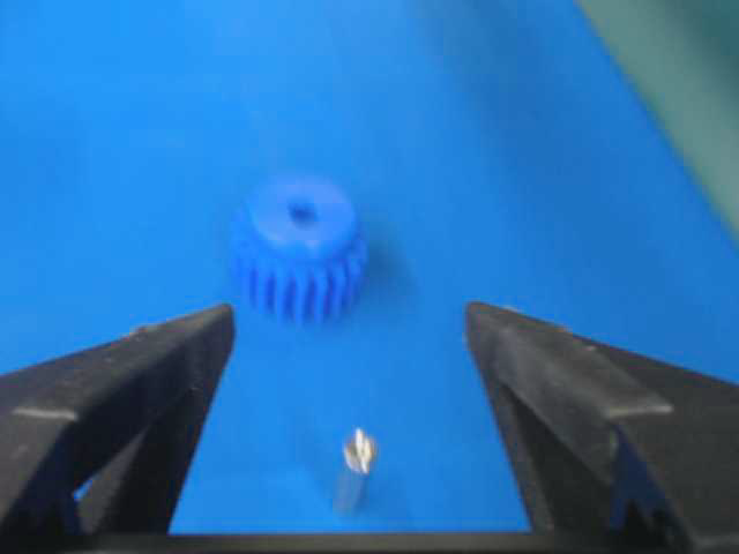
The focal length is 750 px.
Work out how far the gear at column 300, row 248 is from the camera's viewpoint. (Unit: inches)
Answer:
13.0 in
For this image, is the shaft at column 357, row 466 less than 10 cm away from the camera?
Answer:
nope
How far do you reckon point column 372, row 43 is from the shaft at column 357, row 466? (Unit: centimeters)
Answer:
35.0 cm
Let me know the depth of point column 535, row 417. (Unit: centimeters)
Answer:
10.9 cm
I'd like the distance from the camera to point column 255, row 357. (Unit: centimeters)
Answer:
33.8 cm
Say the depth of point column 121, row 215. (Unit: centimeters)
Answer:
38.2 cm
